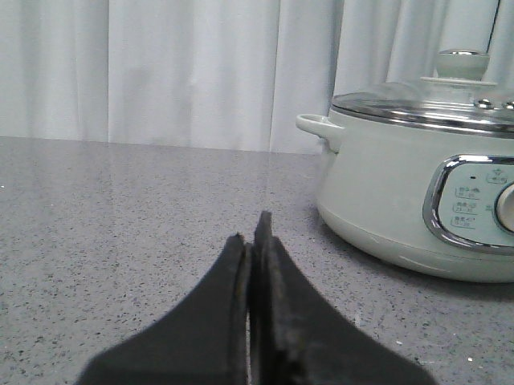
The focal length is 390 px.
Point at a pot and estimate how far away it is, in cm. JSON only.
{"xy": [401, 193], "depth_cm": 31.4}
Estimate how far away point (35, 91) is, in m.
0.735
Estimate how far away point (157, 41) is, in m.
0.717
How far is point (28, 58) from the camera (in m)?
0.716
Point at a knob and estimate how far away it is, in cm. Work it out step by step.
Pixel: (462, 63)
Opposite edges: (460, 78), (463, 50)
Apparent size = sqrt((463 - 460)^2 + (78 - 50)^2) = 28 px
Actual size: about 2.5 cm
Distance from the camera = focal length * actual size / apparent size = 390 * 2.5 / 28 = 34.8 cm
